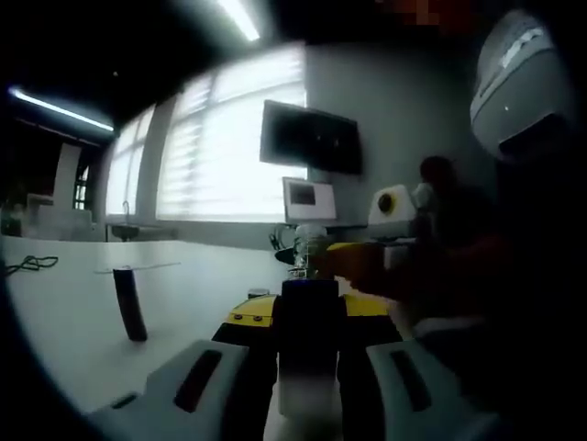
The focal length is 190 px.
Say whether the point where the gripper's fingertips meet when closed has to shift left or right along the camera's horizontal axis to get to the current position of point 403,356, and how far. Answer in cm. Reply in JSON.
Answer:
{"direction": "right", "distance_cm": 4.2}

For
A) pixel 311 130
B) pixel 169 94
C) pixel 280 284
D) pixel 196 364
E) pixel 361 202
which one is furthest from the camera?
pixel 169 94

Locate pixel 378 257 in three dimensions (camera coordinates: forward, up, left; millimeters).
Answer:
(149, -36, -65)

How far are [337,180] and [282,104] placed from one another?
595 mm

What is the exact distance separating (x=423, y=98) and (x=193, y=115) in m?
2.323

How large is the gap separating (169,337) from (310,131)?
1.099 meters

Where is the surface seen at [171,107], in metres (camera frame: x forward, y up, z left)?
(1.981, 1.485, 1.803)

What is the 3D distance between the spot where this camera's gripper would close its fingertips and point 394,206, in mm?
156

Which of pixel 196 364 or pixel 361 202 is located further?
pixel 361 202

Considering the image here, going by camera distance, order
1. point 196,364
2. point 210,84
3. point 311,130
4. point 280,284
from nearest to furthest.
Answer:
1. point 196,364
2. point 280,284
3. point 311,130
4. point 210,84

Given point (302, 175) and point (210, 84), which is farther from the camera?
point (210, 84)

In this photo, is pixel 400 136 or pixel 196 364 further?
pixel 400 136

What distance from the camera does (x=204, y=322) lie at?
0.695 feet

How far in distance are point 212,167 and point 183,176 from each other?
0.409 metres

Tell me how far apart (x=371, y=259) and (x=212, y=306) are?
0.263 m

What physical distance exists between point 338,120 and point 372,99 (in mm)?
436

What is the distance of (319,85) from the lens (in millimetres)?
1373

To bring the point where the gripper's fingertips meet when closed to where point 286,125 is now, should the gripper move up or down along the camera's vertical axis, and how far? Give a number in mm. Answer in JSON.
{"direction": "up", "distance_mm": 531}

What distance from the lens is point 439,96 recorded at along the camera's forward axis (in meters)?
1.062

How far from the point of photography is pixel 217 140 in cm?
163.5

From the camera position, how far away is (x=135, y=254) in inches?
21.32

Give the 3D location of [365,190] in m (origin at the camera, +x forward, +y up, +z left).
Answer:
(1.202, 0.146, -0.422)

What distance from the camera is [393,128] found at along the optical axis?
117.0cm

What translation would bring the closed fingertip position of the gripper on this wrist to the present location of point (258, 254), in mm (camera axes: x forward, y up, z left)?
(676, -125, 174)

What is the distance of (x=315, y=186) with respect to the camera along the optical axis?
3.809 feet

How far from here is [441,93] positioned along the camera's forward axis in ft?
3.468

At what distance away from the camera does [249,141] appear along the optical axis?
153.3 cm
